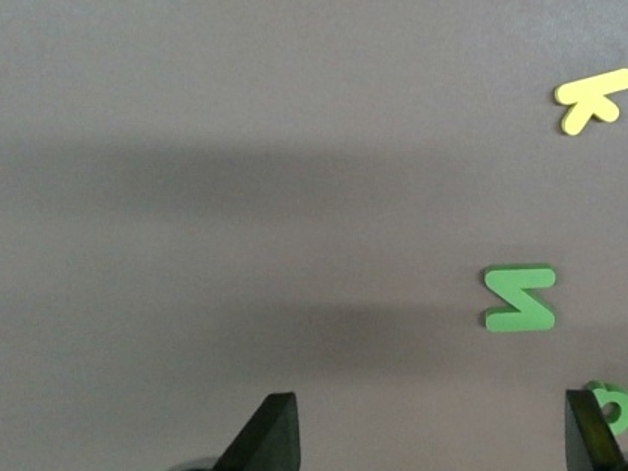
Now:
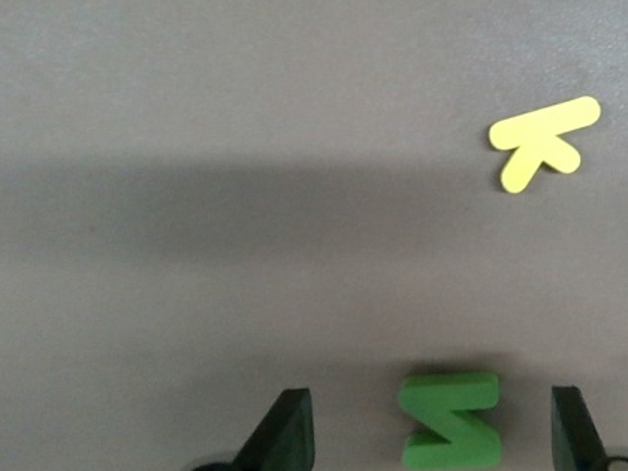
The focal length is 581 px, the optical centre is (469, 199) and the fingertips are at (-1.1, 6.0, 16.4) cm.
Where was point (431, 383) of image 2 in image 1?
[507, 268]
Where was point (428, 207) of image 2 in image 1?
[510, 144]
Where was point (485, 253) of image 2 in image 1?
[548, 179]
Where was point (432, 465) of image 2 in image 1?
[506, 327]
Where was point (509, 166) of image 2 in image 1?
[569, 116]
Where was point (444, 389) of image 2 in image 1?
[516, 272]
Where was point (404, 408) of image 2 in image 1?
[488, 285]
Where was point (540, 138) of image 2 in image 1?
[592, 97]
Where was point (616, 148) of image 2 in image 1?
out of view
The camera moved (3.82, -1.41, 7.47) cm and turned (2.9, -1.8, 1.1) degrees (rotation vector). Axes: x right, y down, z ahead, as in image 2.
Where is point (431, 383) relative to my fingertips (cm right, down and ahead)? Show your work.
Match in image 1: (507, 268)
Lens distortion: small
With the camera's turn undone = (507, 268) rotated by (-2.9, 1.8, -1.1) degrees = (527, 297)
Disparity in x = 527 - 431 = 96 px
Pixels from centre = 527 - 469 = 58 px
Depth = (focal length × move right - pixels from centre × move ahead) / disparity = (581 × 3.82 - 58 × 7.47) / 96 = (2219.42 - 433.26) / 96 = 1786.16 / 96 = 18.6 cm
Right of the camera = (x - centre x) × depth / focal length = (431 - 469) × 18.6 / 581 = -1.2 cm
Down from the camera = (y - centre y) × depth / focal length = (383 - 199) × 18.6 / 581 = 5.9 cm
From the fingertips = (right, down, depth) - fingertips = (-1.2, 5.9, 18.6) - (-1.1, 6.0, 16.4) = (-0.1, -0.1, 2.2) cm
Between the fingers? no
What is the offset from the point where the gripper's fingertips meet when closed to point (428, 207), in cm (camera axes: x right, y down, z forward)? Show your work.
Match in image 1: (510, 144)
Lens distortion: small
With the camera's turn undone = (510, 144) rotated by (-2.9, 1.8, -1.1) degrees = (527, 172)
Disparity in x = 527 - 428 = 99 px
Pixels from centre = 527 - 469 = 58 px
Depth = (focal length × move right - pixels from centre × move ahead) / disparity = (581 × 3.82 - 58 × 7.47) / 99 = (2219.42 - 433.26) / 99 = 1786.16 / 99 = 18.0 cm
Right of the camera = (x - centre x) × depth / focal length = (428 - 469) × 18.0 / 581 = -1.3 cm
Down from the camera = (y - centre y) × depth / focal length = (207 - 199) × 18.0 / 581 = 0.2 cm
From the fingertips = (right, down, depth) - fingertips = (-1.3, 0.2, 18.0) - (-1.1, 6.0, 16.4) = (-0.2, -5.8, 1.6) cm
Between the fingers? no
